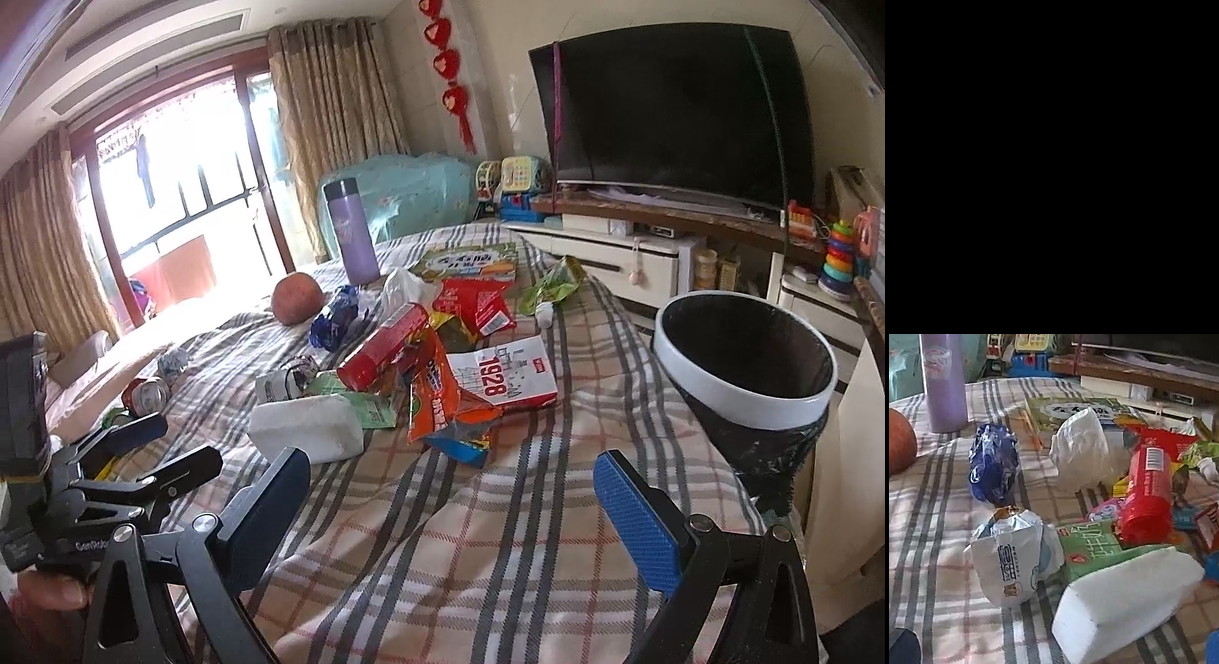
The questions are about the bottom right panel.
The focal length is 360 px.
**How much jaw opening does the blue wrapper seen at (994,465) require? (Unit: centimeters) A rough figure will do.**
I'd put it at 5 centimeters.

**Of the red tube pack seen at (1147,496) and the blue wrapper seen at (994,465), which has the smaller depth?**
The red tube pack is nearer the lens.

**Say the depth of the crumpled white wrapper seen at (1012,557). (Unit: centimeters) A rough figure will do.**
The depth is 22 centimeters.

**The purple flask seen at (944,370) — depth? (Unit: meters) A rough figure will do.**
Somewhere near 0.46 meters.

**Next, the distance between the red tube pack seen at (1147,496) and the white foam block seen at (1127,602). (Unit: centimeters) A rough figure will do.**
They're about 10 centimeters apart.

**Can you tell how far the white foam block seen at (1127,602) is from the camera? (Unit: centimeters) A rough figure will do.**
The camera is 18 centimeters from the white foam block seen at (1127,602).

